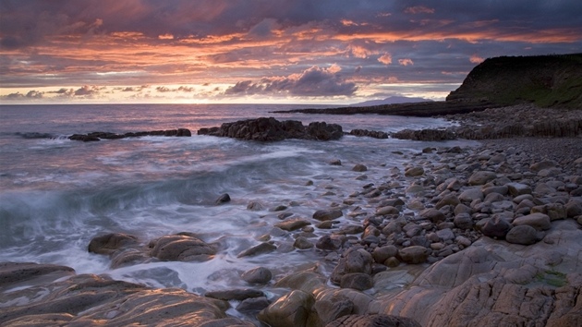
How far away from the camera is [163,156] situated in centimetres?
1797

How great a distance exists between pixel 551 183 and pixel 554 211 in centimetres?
282

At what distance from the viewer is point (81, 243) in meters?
7.49

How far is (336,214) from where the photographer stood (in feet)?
27.5

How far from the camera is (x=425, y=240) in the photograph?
629 centimetres

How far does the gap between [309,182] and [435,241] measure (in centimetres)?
613

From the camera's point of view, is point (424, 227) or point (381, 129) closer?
point (424, 227)

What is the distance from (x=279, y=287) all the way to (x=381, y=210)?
3.62m

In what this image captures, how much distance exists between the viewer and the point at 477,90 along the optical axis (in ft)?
236

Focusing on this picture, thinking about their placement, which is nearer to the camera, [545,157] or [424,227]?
[424,227]

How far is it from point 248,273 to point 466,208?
4142 millimetres

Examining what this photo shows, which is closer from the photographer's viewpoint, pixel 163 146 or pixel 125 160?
pixel 125 160

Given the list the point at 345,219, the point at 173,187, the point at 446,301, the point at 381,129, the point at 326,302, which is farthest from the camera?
the point at 381,129

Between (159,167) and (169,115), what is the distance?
54.5 meters

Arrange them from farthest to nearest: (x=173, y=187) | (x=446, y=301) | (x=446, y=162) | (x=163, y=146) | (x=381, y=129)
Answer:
(x=381, y=129) > (x=163, y=146) > (x=446, y=162) > (x=173, y=187) > (x=446, y=301)

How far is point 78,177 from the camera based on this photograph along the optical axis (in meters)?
12.5

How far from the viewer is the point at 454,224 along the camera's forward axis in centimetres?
702

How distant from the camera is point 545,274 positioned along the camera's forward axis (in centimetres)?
458

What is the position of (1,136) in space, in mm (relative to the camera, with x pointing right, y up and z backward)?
(-19308, 1817, -28000)

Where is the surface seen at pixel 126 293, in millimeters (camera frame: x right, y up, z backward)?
(-1909, -1503, -4863)

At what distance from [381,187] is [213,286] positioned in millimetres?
6255

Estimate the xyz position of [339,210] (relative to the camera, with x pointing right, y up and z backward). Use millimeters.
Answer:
(997, -959, -8633)

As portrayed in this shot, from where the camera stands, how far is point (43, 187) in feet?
35.5
